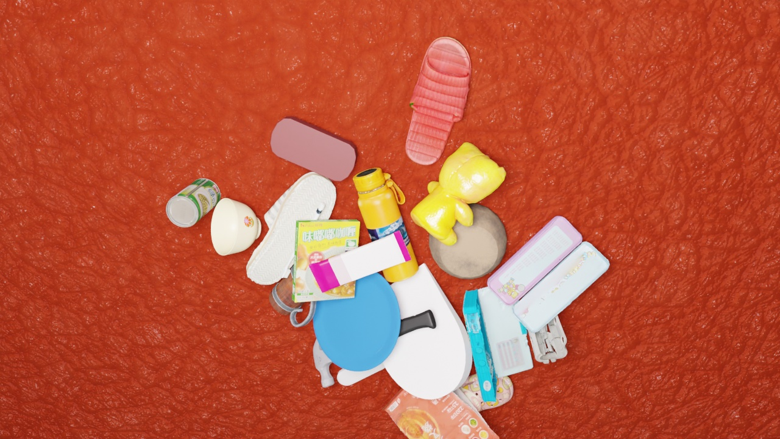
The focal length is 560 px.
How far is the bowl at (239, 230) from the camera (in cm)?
117.2
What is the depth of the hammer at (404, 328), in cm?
121.7
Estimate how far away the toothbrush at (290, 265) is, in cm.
115.7
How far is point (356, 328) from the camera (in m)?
1.20
